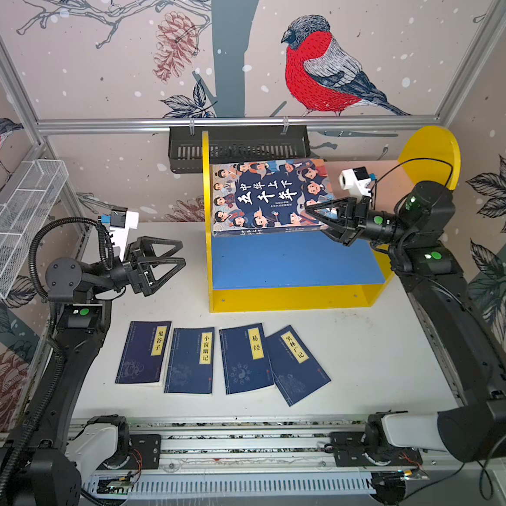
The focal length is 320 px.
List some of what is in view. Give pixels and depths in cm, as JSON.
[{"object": "rightmost tilted blue book", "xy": [294, 368], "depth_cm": 85.8}]
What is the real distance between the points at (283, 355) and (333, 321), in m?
0.205
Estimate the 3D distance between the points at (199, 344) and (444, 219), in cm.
65.7
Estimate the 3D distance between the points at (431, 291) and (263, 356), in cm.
48.5
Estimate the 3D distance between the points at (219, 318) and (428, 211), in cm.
63.8
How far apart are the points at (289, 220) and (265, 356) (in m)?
0.439
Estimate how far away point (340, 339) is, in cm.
91.9
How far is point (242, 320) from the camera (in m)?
0.966
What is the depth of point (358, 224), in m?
0.542
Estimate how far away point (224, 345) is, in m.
0.907
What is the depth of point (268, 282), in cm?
88.8
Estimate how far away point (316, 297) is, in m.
1.001
